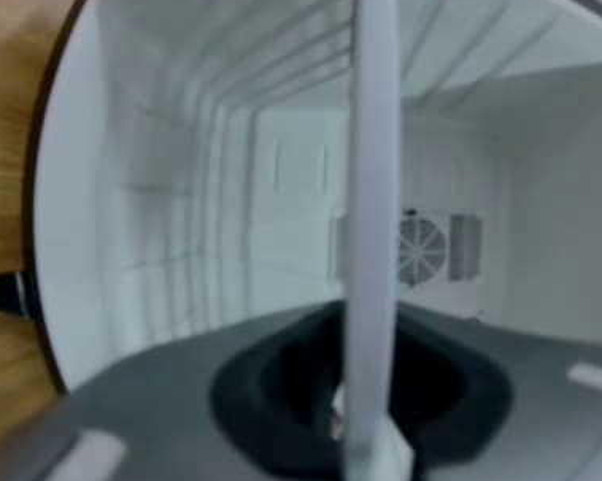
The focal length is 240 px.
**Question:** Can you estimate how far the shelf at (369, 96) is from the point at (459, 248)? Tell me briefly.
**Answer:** Just about 27.7 cm.

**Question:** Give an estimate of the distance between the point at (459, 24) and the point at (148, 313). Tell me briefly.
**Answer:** My estimate is 31.8 cm.

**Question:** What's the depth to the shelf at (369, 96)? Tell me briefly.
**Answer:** It's roughly 5.3 cm from the lens.

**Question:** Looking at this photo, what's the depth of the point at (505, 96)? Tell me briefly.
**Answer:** Looks like 15.0 cm.

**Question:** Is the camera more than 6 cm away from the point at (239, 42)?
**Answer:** Yes.

